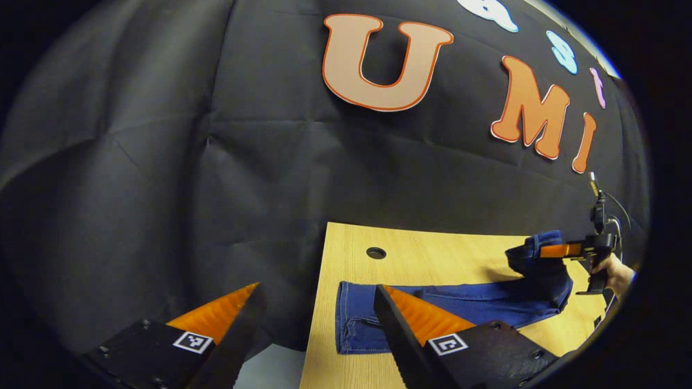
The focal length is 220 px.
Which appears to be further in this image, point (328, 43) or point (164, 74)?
point (328, 43)

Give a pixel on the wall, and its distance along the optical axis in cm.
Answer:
[156,150], 32.0 cm

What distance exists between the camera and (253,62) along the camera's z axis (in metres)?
0.416

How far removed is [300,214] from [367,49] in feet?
1.893

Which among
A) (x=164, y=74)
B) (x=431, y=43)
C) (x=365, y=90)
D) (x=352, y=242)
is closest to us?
(x=164, y=74)

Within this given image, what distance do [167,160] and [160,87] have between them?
182 mm

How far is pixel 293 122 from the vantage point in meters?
0.558

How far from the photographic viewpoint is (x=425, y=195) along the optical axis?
66.3cm

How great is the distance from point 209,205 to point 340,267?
373mm

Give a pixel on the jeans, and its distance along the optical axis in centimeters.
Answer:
(466, 305), 40.1 centimeters

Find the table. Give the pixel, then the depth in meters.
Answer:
[432,257], 0.618 meters

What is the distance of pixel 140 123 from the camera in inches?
10.57

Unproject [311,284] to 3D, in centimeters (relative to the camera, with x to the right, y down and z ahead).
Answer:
(-11.0, 35.1, 68.9)

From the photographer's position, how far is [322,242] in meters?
0.708

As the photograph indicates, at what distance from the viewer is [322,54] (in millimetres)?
500

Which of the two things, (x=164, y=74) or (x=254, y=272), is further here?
(x=254, y=272)

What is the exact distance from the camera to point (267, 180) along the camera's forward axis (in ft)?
1.903

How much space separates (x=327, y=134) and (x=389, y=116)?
18.2 centimetres

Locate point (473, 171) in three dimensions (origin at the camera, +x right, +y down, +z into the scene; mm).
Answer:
(400, -82, 606)

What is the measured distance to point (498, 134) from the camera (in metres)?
0.525
